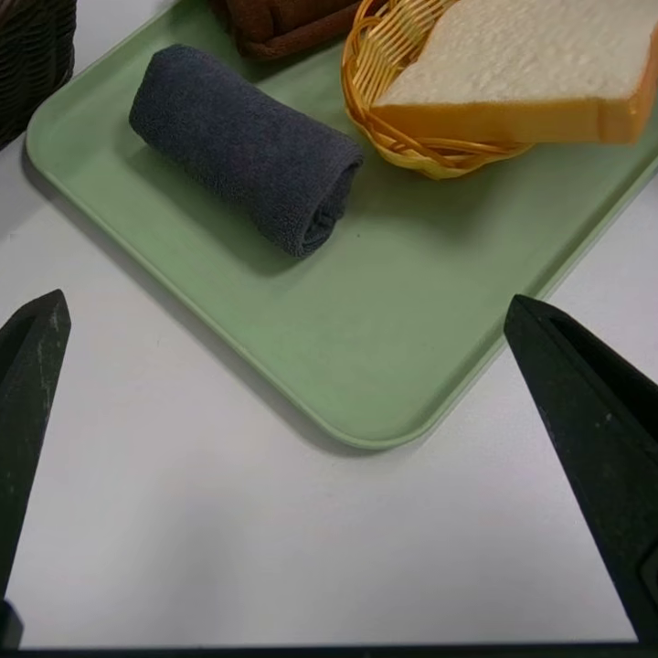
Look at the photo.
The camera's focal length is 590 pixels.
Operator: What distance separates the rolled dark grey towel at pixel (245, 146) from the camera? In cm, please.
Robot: about 26.6 cm
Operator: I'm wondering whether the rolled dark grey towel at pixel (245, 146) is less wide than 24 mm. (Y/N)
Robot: N
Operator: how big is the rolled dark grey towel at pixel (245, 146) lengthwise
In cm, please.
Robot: about 11.7 cm
